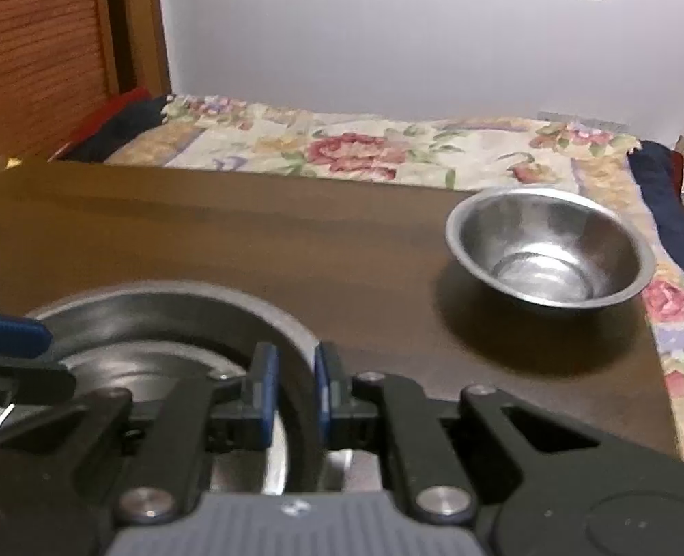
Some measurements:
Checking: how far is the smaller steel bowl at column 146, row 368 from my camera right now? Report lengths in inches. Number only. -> 7.6
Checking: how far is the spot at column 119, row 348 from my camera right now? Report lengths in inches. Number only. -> 7.7
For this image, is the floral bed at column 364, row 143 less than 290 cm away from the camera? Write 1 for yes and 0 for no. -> 1
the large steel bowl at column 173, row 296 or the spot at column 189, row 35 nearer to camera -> large steel bowl at column 173, row 296
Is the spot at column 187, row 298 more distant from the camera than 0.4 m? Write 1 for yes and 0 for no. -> 0
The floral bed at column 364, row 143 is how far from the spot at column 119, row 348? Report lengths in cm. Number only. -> 117.2
